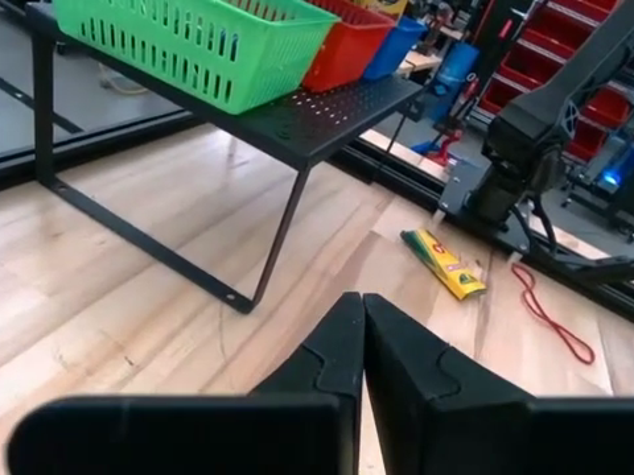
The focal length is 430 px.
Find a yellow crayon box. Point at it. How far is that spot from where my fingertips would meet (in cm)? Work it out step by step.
Where the fingertips would meet: pixel (364, 316), depth ≈ 11.0 cm
Yellow crayon box: pixel (443, 261), depth ≈ 45.0 cm
Ahead = object depth - fingertip depth = 45.0 - 11.0 = 34.0 cm
Right of the fingertips ≈ 11.5 cm
Down from the fingertips ≈ 0.3 cm
Total distance = sqrt(ahead^2 + right^2 + down^2) = sqrt(34.0^2 + 11.5^2 + 0.3^2) = 35.9 cm
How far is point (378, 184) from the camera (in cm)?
57.6
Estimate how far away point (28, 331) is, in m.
0.248
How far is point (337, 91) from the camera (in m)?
0.358
